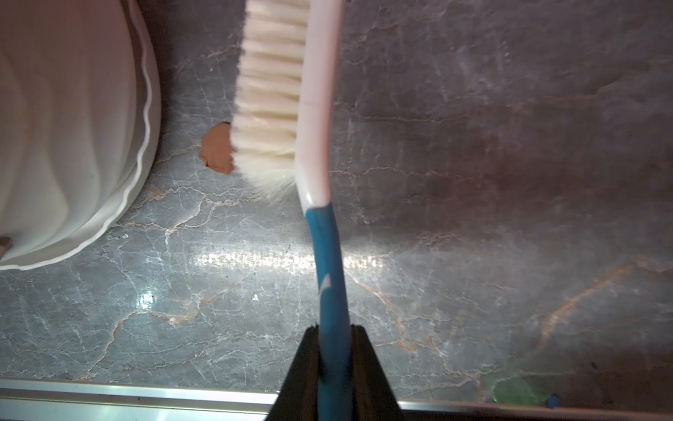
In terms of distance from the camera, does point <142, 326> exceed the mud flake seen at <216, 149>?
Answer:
Yes
